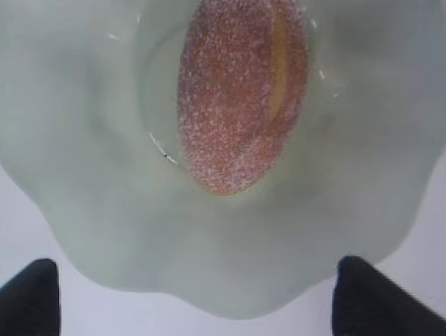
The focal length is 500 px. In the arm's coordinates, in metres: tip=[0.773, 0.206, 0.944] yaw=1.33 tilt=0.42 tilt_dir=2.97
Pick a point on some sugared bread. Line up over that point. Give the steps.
Sugared bread: at (243, 75)
Spot straight below the gripper: (201, 234)
Error right in the picture ≈ 0.019 m
Error up in the picture ≈ 0.074 m
Picture right, in the arm's axes = (cos(yaw), sin(yaw)) = (cos(1.33), sin(1.33)) = (0.238, 0.971)
Picture up, in the arm's axes = (-sin(yaw), cos(yaw)) = (-0.971, 0.238)
Move = error right × picture right + error up × picture up = 0.019 × (0.238, 0.971) + 0.074 × (-0.971, 0.238) = (-0.067, 0.036) m
Goal = tip + move = (0.773, 0.206) + (-0.067, 0.036) = (0.706, 0.242) m
Length of the move = √((-0.067)² + 0.036²) = 0.076 m
Lined up to begin with (within 0.02 m)? 0.076 ≥ 0.02, so no
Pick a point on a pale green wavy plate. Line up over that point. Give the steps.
Pale green wavy plate: at (65, 168)
Spot straight below the gripper: (201, 234)
Error right in the picture ≈ -0.067 m
Error up in the picture ≈ 0.033 m
Picture right, in the arm's axes = (cos(yaw), sin(yaw)) = (cos(1.33), sin(1.33)) = (0.238, 0.971)
Picture up, in the arm's axes = (-sin(yaw), cos(yaw)) = (-0.971, 0.238)
Move = error right × picture right + error up × picture up = -0.067 × (0.238, 0.971) + 0.033 × (-0.971, 0.238) = (-0.048, -0.057) m
Goal = tip + move = (0.773, 0.206) + (-0.048, -0.057) = (0.725, 0.149) m
Length of the move = √((-0.048)² + (-0.057)²) = 0.075 m
Lined up to begin with (within 0.02 m)? 0.075 ≥ 0.02, so no
